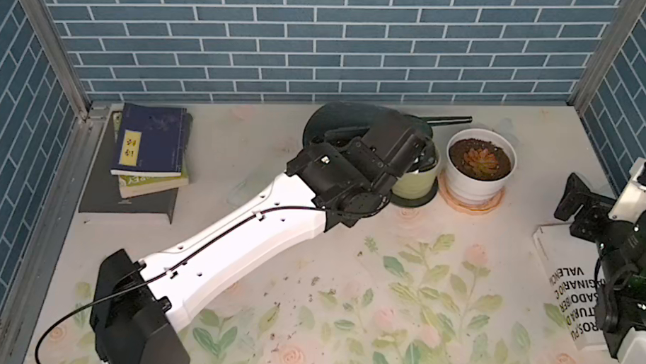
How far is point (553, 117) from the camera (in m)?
1.234
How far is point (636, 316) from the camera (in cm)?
59.0
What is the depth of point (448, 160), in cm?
98.9
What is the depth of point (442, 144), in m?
1.010
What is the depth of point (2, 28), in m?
0.961
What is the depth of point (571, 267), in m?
0.925
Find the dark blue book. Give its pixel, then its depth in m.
(141, 124), 1.087 m
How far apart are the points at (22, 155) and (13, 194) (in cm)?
8.2
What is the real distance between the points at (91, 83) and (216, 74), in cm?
29.5
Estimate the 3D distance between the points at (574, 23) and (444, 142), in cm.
40.7
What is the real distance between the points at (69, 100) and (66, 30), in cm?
18.3
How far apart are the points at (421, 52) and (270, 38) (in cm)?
33.5
